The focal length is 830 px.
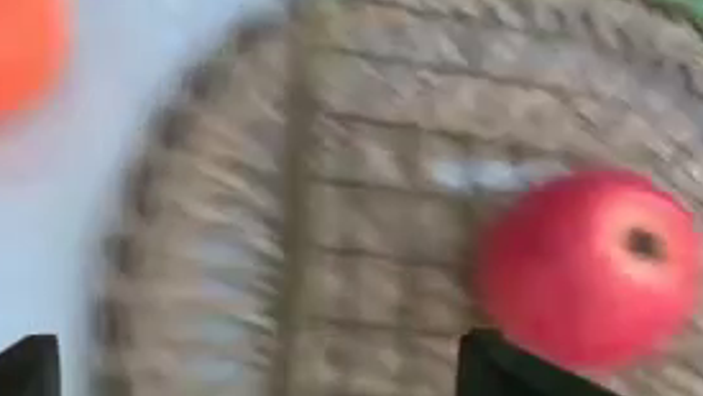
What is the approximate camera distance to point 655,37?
1.391 feet

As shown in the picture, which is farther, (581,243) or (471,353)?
(581,243)

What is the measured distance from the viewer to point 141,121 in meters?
0.318

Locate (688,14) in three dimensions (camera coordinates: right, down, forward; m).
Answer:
(0.157, -0.087, 0.438)

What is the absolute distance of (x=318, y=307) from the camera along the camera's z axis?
0.317m

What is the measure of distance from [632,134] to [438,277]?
12.2 cm

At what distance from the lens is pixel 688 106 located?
0.418m

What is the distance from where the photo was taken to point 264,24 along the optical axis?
349 millimetres

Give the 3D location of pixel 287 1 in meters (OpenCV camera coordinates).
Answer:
(-0.028, -0.083, 0.358)

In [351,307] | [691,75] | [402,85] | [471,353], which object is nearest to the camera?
[471,353]

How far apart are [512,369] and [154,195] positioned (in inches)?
9.01

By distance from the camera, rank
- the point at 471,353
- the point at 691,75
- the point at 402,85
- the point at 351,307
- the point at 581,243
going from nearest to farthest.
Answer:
the point at 471,353, the point at 581,243, the point at 351,307, the point at 402,85, the point at 691,75

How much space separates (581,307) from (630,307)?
0.048 ft

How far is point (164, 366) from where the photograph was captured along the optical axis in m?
0.287

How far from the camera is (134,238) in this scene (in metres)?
0.298

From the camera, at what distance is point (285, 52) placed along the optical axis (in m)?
0.347

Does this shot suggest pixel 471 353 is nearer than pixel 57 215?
Yes

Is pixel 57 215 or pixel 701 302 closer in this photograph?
pixel 57 215

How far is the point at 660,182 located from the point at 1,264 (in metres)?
0.283

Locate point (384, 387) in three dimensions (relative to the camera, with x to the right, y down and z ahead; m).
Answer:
(0.011, 0.071, 0.317)

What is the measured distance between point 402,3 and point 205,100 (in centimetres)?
10.4

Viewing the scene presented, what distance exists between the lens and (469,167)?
0.362m

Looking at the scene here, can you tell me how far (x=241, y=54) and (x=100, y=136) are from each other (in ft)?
0.223
